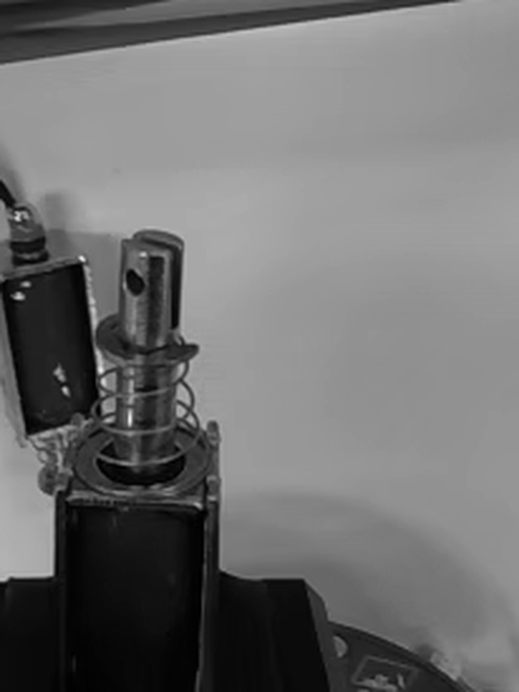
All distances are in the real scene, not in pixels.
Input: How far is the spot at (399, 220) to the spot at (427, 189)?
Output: A string stretched from the spot at (399, 220) to the spot at (427, 189) would measure 0.007 m.
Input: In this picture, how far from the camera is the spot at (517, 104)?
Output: From the viewpoint of this photo, the spot at (517, 104) is 0.158 m away.
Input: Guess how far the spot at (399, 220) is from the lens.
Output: The depth of the spot at (399, 220) is 0.165 m.
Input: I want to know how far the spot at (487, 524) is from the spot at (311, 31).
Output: Going straight from the spot at (487, 524) to the spot at (311, 31) covers 0.096 m.
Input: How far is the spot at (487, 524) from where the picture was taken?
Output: Judging by eye, the spot at (487, 524) is 0.193 m from the camera.
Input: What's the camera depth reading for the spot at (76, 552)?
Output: The spot at (76, 552) appears at a camera distance of 0.099 m.
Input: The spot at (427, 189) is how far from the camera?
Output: Looking through the camera, the spot at (427, 189) is about 0.163 m away.
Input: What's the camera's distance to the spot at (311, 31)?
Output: The spot at (311, 31) appears at a camera distance of 0.149 m.
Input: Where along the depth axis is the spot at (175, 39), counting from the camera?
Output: Looking through the camera, the spot at (175, 39) is about 0.148 m away.
